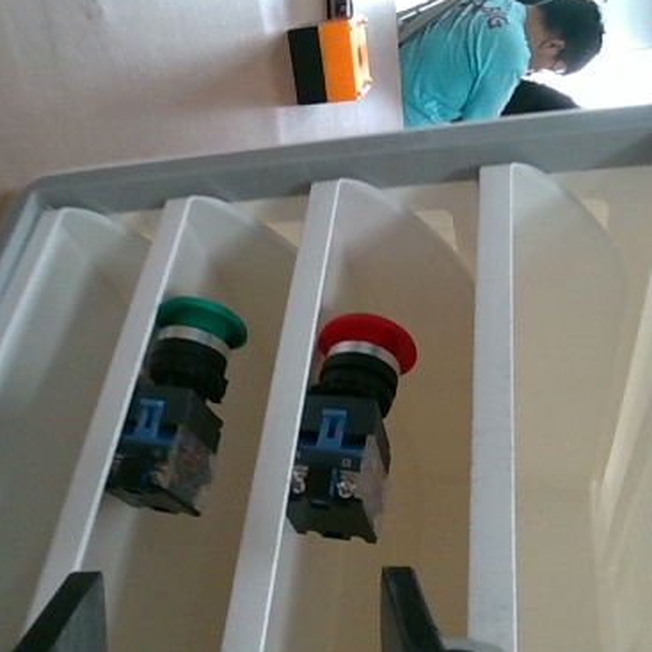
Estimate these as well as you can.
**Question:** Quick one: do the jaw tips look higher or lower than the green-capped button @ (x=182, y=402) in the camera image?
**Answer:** lower

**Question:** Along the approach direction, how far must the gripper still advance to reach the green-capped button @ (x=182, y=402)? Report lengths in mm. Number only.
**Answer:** 81

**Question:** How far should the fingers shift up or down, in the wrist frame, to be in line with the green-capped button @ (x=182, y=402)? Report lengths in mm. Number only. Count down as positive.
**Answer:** -33

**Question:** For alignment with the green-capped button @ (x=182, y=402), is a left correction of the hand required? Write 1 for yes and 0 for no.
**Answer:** 1

